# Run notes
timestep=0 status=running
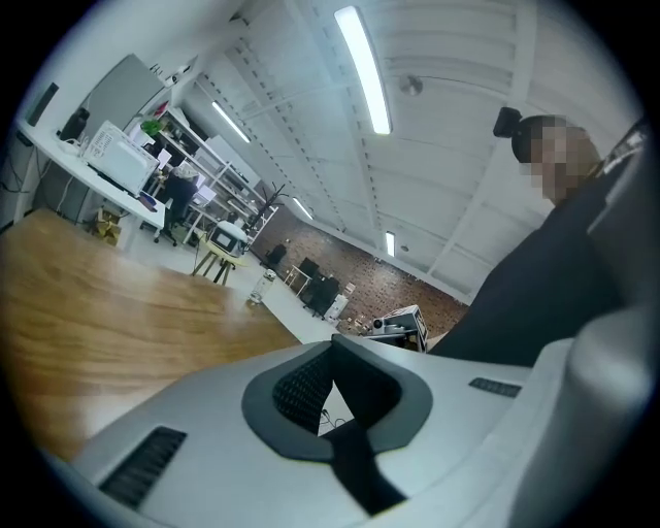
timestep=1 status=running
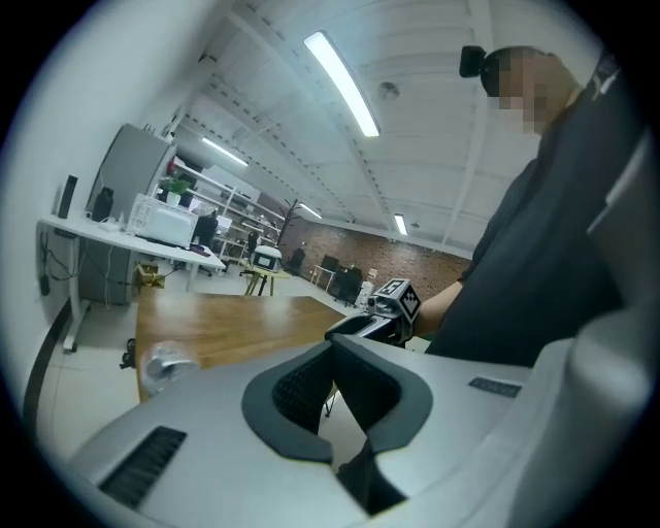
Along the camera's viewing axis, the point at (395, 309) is 0.9 ft out.
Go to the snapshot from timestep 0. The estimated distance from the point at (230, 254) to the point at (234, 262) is 0.3 ft.
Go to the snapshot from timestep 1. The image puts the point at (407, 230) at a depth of 14.8 ft.
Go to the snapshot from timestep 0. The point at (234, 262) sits 4.1 ft from the camera.
